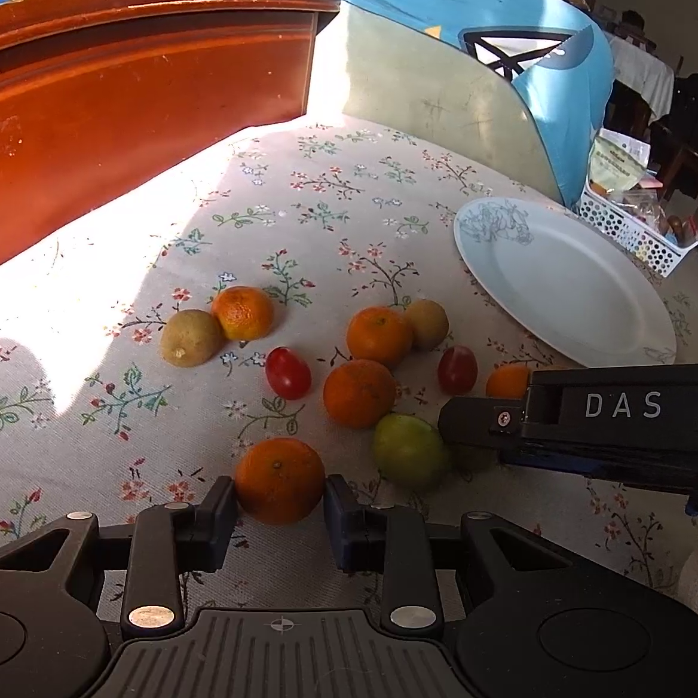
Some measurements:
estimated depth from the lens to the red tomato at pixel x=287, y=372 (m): 0.200
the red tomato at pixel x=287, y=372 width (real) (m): 0.025
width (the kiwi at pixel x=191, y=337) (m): 0.030
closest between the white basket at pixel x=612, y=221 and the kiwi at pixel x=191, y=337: kiwi
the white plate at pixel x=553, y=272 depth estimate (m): 0.296
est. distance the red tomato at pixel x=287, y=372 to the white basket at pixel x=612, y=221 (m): 1.289
